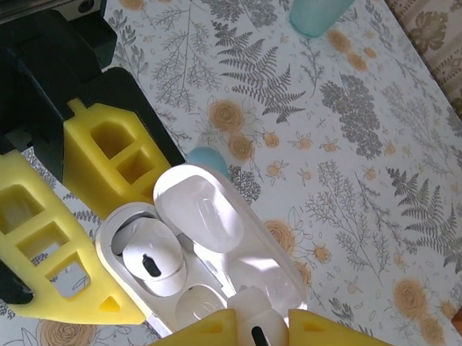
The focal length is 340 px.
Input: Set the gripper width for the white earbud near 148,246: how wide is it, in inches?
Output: 0.6 in
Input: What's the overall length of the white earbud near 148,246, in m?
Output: 0.024 m
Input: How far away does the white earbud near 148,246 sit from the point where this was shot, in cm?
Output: 9.0 cm
